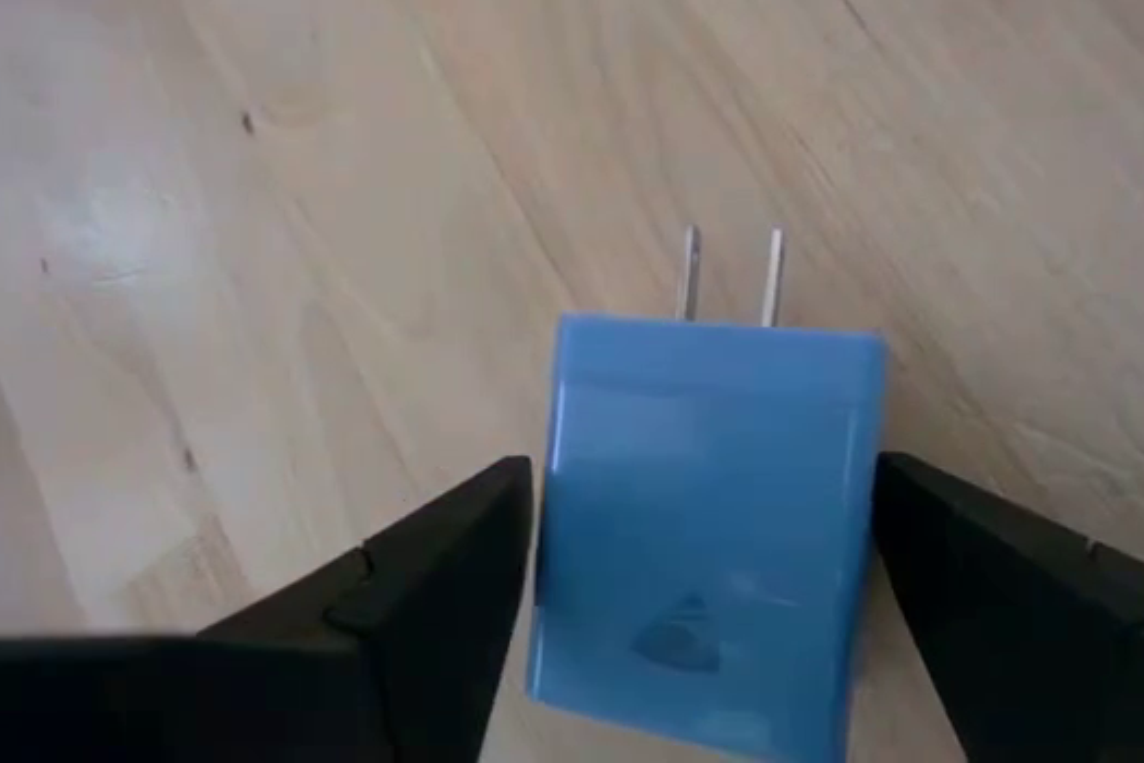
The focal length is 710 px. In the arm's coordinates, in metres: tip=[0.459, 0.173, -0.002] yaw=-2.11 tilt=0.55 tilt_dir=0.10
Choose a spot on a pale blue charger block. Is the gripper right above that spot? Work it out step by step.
Pale blue charger block: pixel (704, 524)
Where the gripper would land: (715, 486)
Error right in the picture ≈ 0.004 m
Error up in the picture ≈ -0.002 m
Picture right, in the arm's axes = (cos(yaw), sin(yaw)) = (cos(-2.11), sin(-2.11)) = (-0.513, -0.858)
Picture up, in the arm's axes = (-sin(yaw), cos(yaw)) = (0.858, -0.513)
Move = error right × picture right + error up × picture up = 0.004 × (-0.513, -0.858) + (-0.002) × (0.858, -0.513) = (-0.004, -0.002) m
Target = tip + move = (0.459, 0.173) + (-0.004, -0.002) = (0.455, 0.171) m
Length of the move = √((-0.004)² + (-0.002)²) = 0.004 m
Lined up (within 0.02 m)? 0.004 < 0.02, so yes
